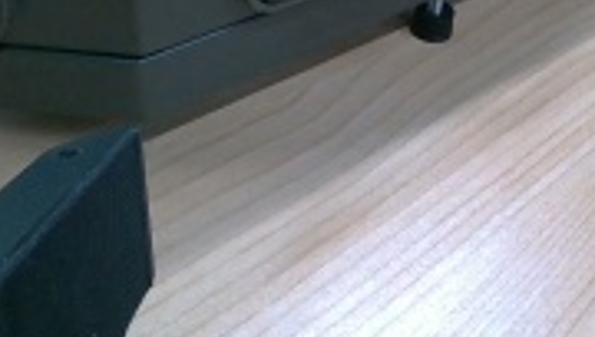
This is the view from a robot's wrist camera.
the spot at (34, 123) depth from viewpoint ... 20.3 cm
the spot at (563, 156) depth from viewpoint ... 20.7 cm
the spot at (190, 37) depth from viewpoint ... 17.5 cm
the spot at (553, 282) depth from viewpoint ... 17.4 cm
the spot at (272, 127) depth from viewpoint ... 20.9 cm
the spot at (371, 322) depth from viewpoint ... 16.3 cm
